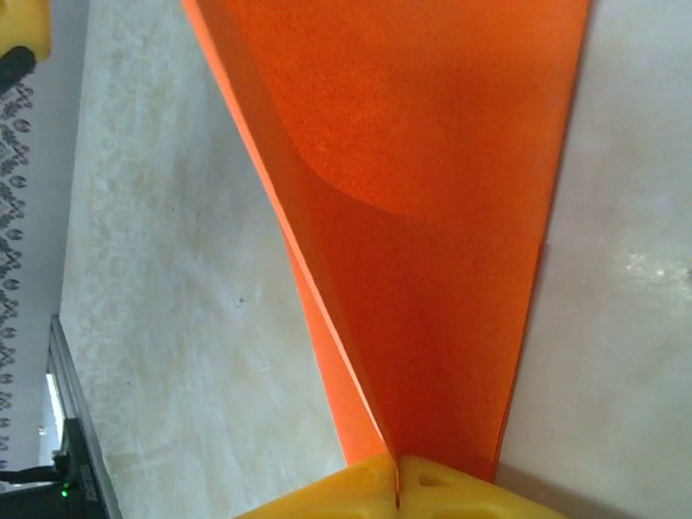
As viewed from the wrist camera, by how much is the orange paper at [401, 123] above or below the gripper's line? Roughly is fine. Answer: 6 cm up in the wrist view.
What is the depth gap between the gripper fingertips and the orange paper, along the approach direction only? Roughly is fine. Answer: 3 cm in the pointing direction.
